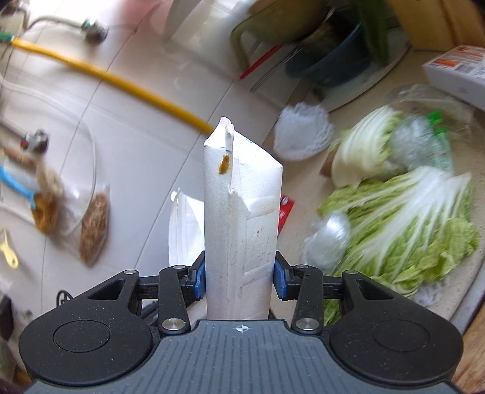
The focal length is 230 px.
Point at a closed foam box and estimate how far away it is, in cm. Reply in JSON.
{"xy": [241, 218], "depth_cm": 9.8}
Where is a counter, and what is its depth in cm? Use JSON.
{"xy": [306, 182], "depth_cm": 36.4}
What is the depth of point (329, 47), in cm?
30.8
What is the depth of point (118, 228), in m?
0.446
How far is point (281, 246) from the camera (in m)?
0.349
